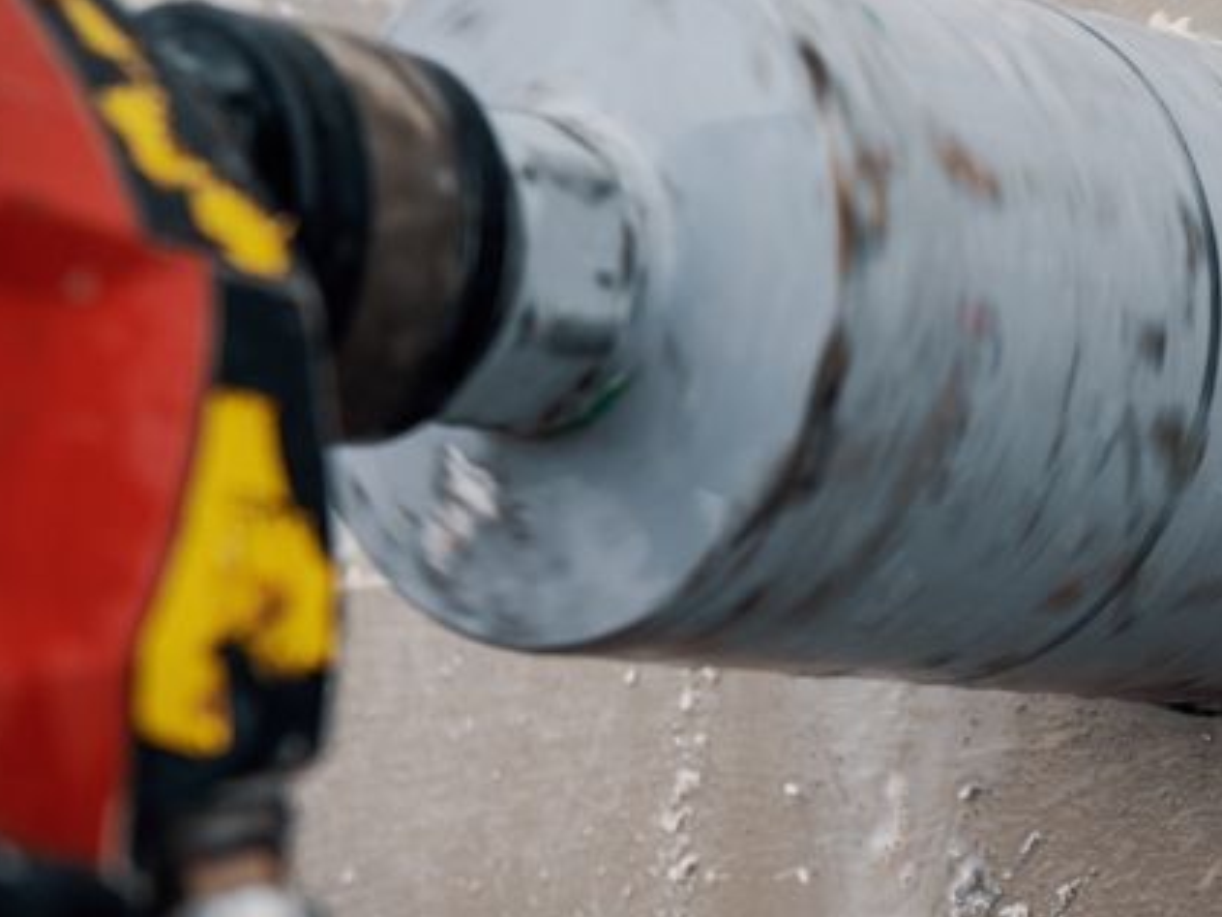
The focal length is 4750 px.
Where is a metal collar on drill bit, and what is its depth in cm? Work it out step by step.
Location: (361, 192)
Endpoints: (198, 1), (465, 372)
Span in the image = √((465 − 198)² + (372 − 1)²) = 457 px
Physical span ≈ 8.3 cm
Distance from the camera = focal length × physical span / span in the image = 4750 × 8.3 / 457 = 86.3 cm
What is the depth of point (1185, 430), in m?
1.011
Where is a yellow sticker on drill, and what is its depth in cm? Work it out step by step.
Location: (233, 584)
Endpoints: (195, 758), (268, 399)
Span in the image = √((268 − 195)² + (758 − 399)²) = 366 px
Physical span ≈ 5.8 cm
Distance from the camera = focal length × physical span / span in the image = 4750 × 5.8 / 366 = 75.3 cm
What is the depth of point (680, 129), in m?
0.919
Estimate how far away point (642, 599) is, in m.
0.925
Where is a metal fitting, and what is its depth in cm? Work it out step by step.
Location: (558, 280)
Endpoints: (532, 430), (581, 123)
Span in the image = √((581 − 532)² + (430 − 123)²) = 311 px
Physical span ≈ 5.9 cm
Distance from the camera = focal length × physical span / span in the image = 4750 × 5.9 / 311 = 90.1 cm
